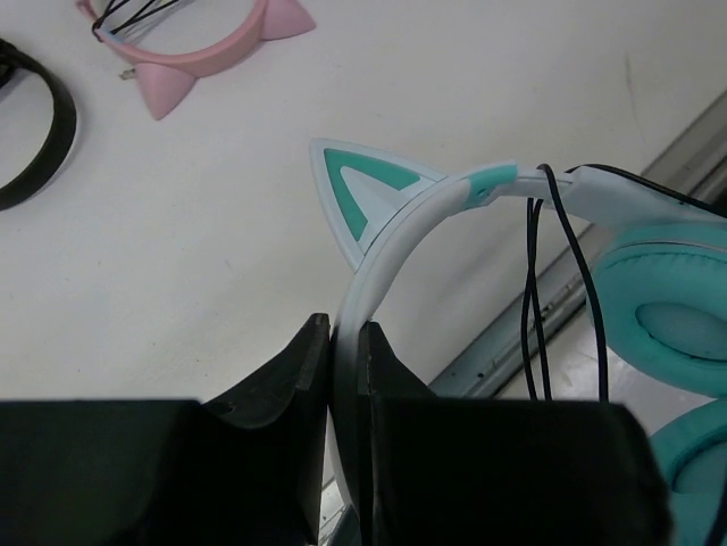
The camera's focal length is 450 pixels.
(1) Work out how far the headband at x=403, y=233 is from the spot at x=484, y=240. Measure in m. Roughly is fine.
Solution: 0.24
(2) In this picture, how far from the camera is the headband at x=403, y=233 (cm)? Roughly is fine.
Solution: 15
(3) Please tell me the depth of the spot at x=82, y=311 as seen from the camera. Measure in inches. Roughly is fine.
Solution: 15
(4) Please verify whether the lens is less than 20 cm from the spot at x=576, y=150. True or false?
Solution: false
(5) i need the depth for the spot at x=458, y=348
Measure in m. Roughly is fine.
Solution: 0.36
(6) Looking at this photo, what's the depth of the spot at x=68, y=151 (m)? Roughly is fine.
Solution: 0.39
